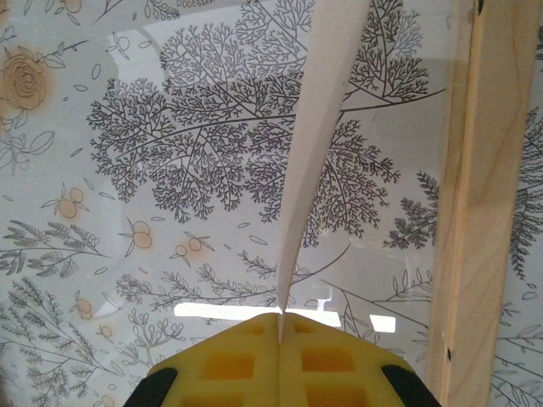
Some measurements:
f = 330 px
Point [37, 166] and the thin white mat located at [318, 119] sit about 152 millimetres from each other.
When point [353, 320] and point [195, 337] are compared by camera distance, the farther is point [195, 337].
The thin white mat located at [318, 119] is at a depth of 140 millimetres.
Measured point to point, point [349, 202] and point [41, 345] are 222 millimetres apart.
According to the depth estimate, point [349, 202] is 138 millimetres from the camera.
